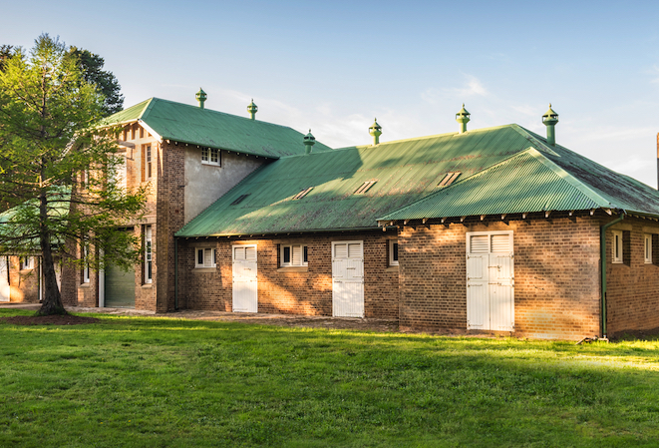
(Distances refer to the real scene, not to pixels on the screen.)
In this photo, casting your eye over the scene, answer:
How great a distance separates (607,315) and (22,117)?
15947 millimetres

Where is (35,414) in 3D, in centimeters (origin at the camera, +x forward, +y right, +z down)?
(865, -344, 222)

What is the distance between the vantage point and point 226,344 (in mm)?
14792

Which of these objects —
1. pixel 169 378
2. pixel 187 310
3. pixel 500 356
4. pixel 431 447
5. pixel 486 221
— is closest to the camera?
pixel 431 447

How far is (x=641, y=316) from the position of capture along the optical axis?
1785 cm

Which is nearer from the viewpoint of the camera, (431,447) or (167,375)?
(431,447)

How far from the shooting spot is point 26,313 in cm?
2309

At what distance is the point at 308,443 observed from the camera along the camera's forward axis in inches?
304

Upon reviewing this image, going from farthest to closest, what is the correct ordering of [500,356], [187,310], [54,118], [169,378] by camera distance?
[187,310] → [54,118] → [500,356] → [169,378]

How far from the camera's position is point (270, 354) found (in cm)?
1328

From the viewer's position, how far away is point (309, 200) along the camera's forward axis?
24.4 meters

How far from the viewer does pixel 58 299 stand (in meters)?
21.7

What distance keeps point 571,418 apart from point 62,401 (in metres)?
6.20

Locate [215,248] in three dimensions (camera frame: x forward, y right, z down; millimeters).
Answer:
(25255, -3891, 847)

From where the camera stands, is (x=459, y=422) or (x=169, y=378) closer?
(x=459, y=422)

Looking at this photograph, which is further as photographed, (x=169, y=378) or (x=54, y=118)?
(x=54, y=118)

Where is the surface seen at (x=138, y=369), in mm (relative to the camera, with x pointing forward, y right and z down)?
(11721, -3030, 2298)

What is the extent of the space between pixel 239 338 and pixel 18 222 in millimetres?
8487

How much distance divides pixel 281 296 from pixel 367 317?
3.29m

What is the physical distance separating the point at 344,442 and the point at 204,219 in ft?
61.7

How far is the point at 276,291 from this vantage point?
2350 cm

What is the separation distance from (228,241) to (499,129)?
31.2 ft

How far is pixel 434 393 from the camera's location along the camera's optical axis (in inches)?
395
